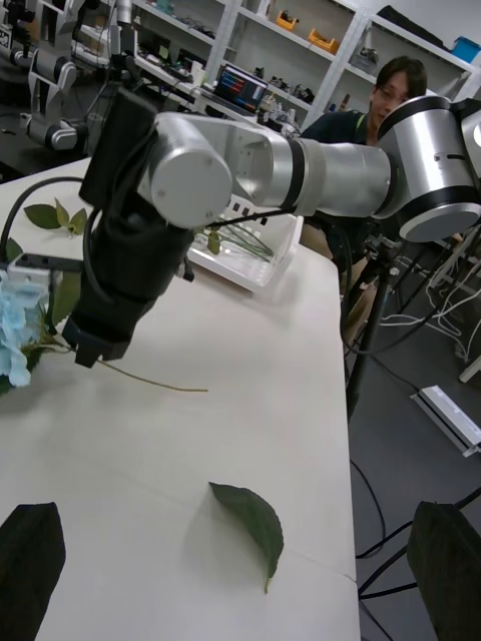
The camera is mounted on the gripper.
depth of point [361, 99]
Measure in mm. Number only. 5173
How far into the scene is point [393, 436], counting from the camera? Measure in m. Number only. 2.010
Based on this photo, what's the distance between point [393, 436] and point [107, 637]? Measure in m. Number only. 1.967
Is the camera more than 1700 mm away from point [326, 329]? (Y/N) N
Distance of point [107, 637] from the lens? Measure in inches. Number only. 11.6
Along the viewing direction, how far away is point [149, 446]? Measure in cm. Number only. 43.5
